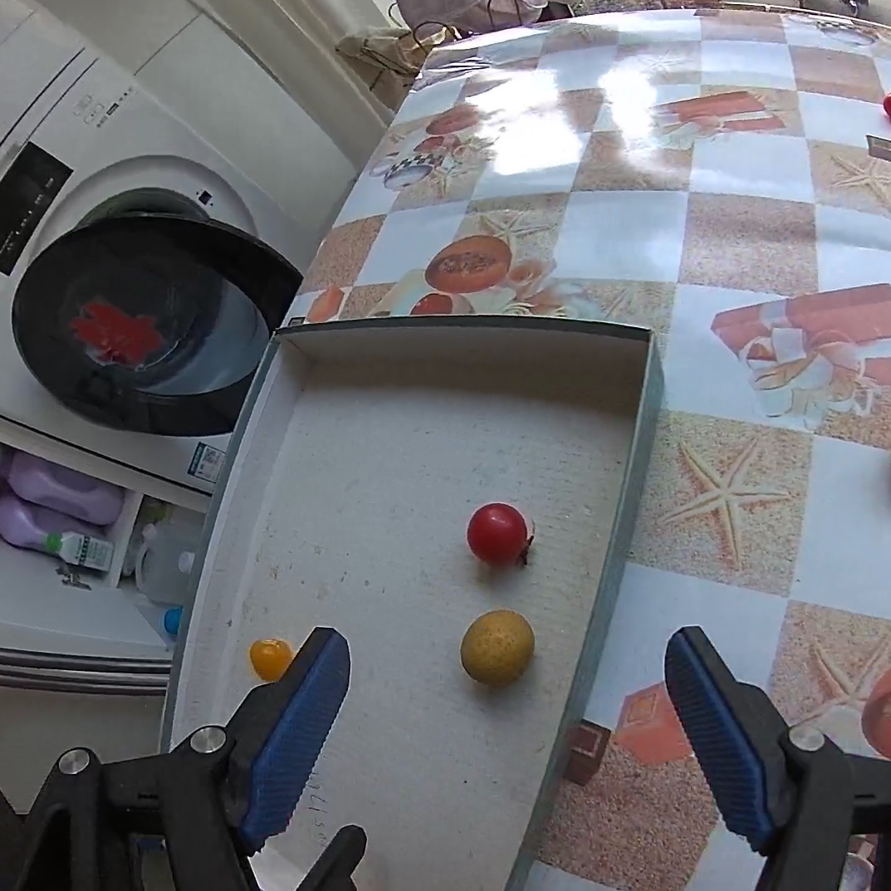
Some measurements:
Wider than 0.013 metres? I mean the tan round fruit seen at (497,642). Yes.
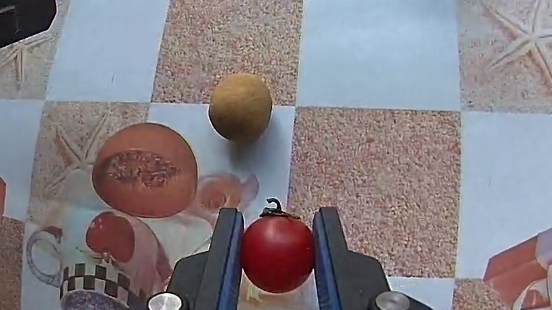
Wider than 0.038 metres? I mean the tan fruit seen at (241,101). No.
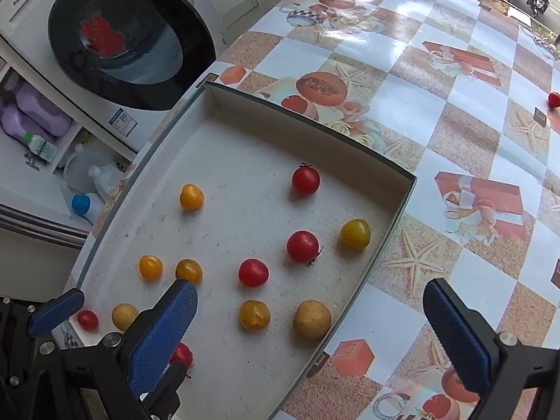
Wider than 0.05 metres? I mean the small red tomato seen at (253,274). No.
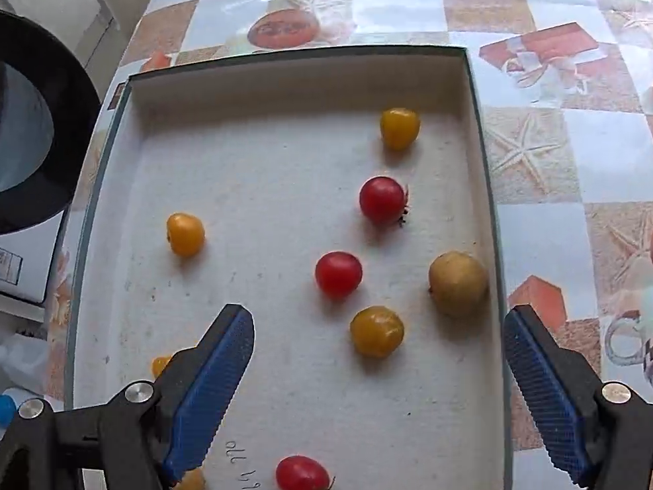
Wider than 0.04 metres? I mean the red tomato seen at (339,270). No.
